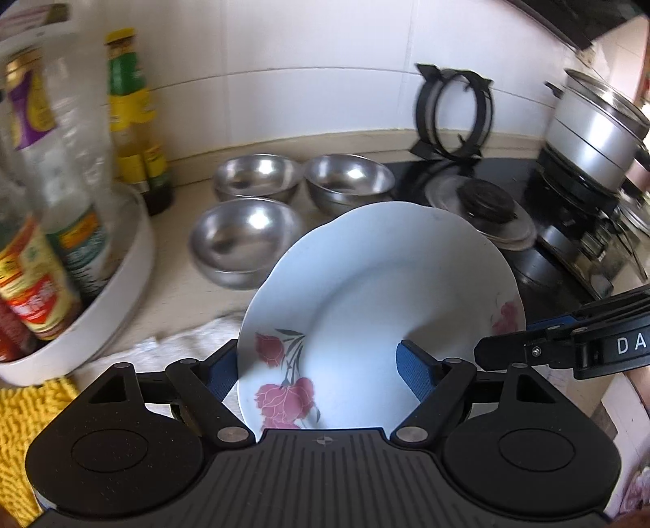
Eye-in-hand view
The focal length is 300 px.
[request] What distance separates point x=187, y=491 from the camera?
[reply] 4.2 centimetres from the camera.
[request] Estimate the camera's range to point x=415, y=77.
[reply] The camera is 47.7 centimetres from point x=415, y=77.
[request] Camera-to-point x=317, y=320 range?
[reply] Approximately 14.1 centimetres.
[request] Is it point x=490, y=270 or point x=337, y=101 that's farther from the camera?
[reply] Farther: point x=337, y=101
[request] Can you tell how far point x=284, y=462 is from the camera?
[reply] Its depth is about 5.2 centimetres.
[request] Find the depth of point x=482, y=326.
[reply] 15.5 centimetres.
